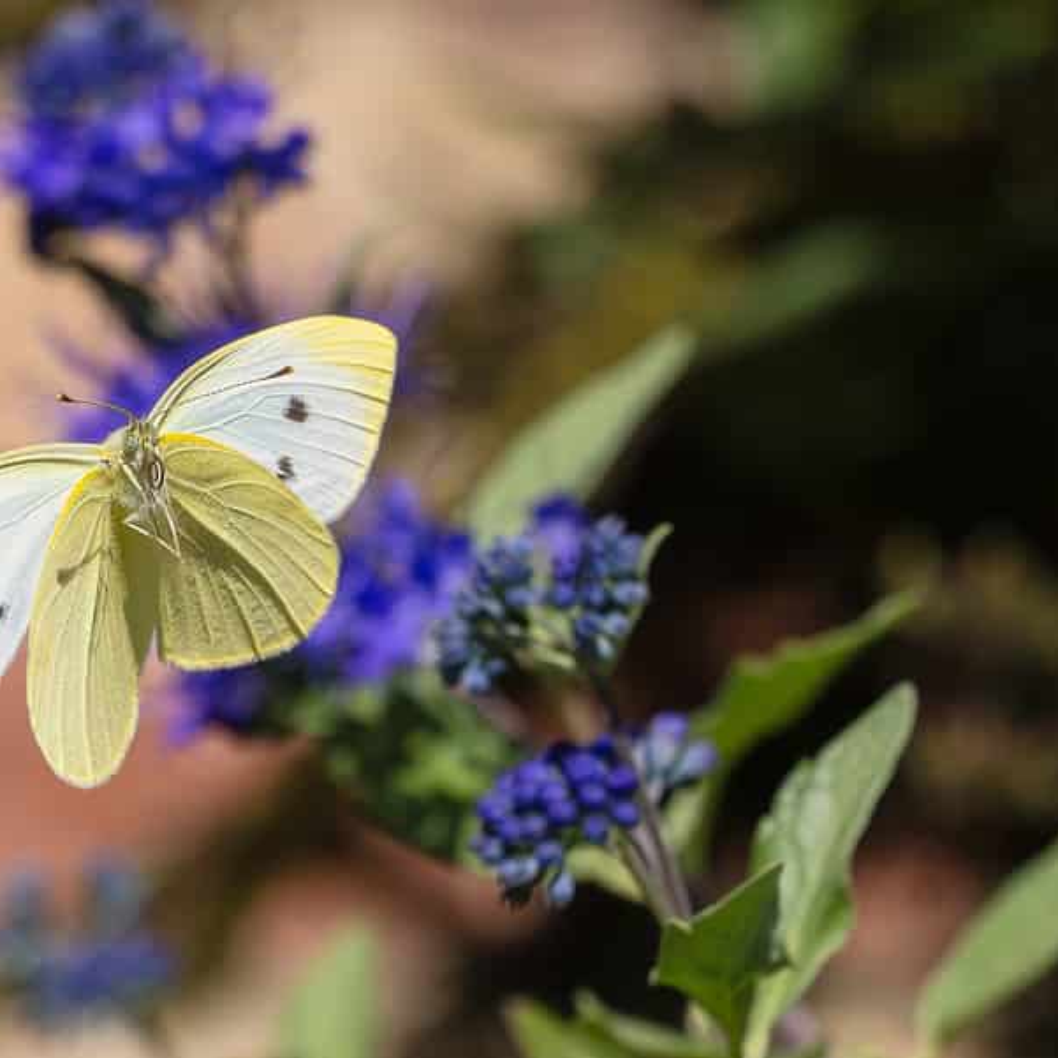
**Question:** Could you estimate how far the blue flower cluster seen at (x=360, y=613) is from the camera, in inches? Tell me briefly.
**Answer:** 11.7 inches from the camera.

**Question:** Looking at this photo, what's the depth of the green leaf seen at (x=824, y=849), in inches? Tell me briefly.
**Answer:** It's roughly 10.9 inches from the lens.

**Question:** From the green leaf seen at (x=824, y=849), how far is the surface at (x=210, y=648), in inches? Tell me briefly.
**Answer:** Approximately 2.2 inches.

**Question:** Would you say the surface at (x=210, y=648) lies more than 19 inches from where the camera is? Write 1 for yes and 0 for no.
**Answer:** 0

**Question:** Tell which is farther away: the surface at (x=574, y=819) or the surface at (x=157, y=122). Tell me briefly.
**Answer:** Probably the surface at (x=157, y=122).

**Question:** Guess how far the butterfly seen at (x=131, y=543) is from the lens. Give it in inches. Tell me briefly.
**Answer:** The depth is 11.1 inches.

